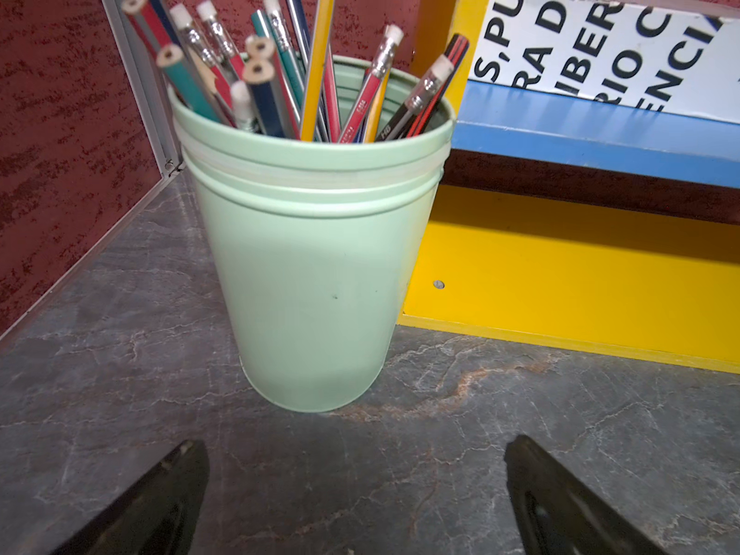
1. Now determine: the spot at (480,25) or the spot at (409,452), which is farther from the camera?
The farther one is the spot at (409,452).
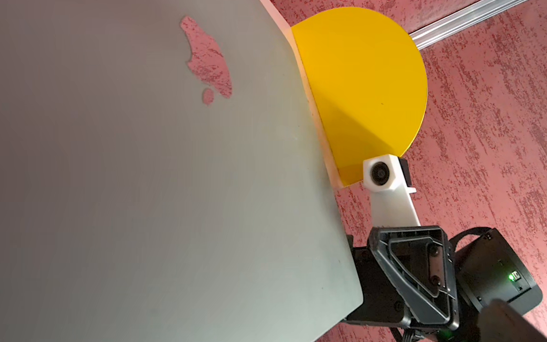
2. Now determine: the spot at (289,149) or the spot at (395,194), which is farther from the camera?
The farther one is the spot at (395,194).
